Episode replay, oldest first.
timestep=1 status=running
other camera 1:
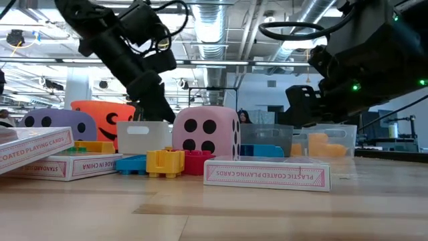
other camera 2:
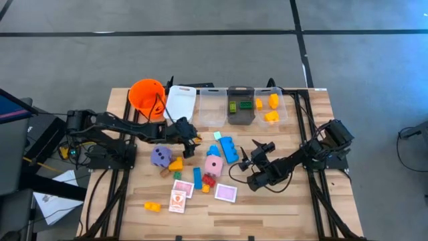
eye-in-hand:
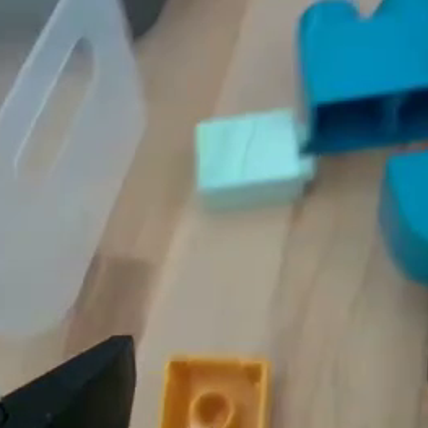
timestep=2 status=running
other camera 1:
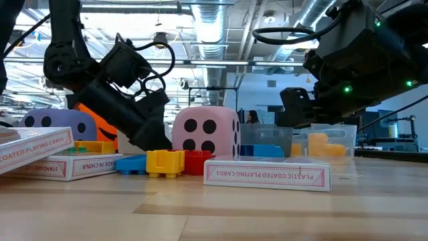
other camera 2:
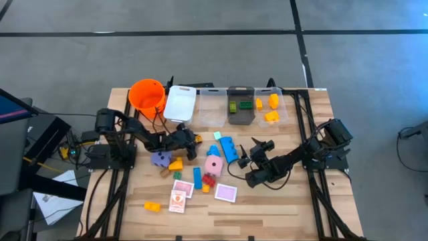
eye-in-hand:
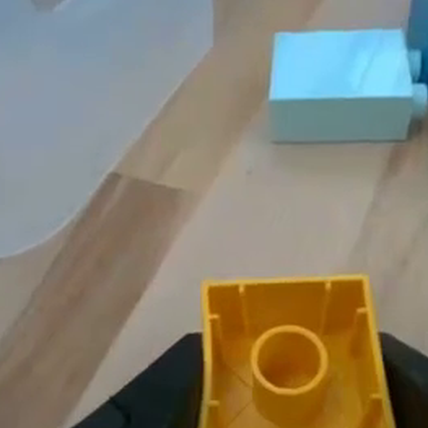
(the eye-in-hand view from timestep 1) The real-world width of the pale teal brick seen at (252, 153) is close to 4.0 cm.
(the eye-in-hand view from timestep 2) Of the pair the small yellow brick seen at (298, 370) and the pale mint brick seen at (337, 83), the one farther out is the pale mint brick.
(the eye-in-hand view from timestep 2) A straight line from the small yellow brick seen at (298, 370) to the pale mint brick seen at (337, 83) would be 8.4 cm long.
